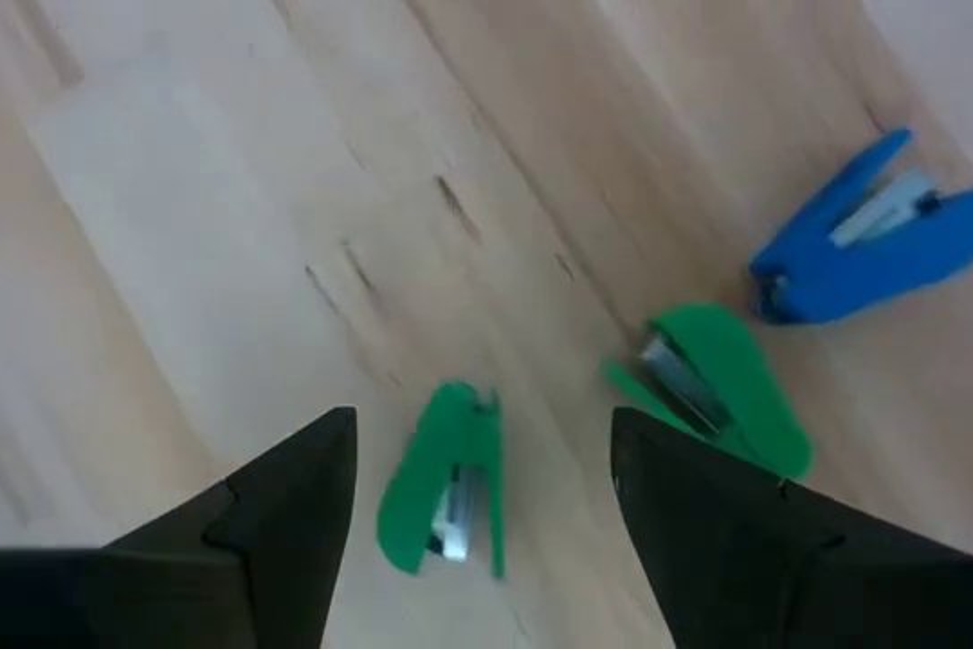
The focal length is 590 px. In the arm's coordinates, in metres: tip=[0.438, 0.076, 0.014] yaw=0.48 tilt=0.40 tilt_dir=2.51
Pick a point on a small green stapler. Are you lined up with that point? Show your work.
Small green stapler: pixel (445, 485)
Going straight down, the gripper lands at: (493, 423)
Error right in the picture ≈ -0.010 m
Error up in the picture ≈ -0.012 m
Picture right, in the arm's axes = (cos(yaw), sin(yaw)) = (cos(0.48), sin(0.48)) = (0.887, 0.462)
Picture up, in the arm's axes = (-sin(yaw), cos(yaw)) = (-0.462, 0.887)
Move = error right × picture right + error up × picture up = -0.010 × (0.887, 0.462) + (-0.012) × (-0.462, 0.887) = (-0.003, -0.015) m
Target = tip + move = (0.438, 0.076) + (-0.003, -0.015) = (0.435, 0.061) m
Length of the move = √((-0.003)² + (-0.015)²) = 0.015 m
Lined up (within 0.02 m)? 0.015 < 0.02, so yes
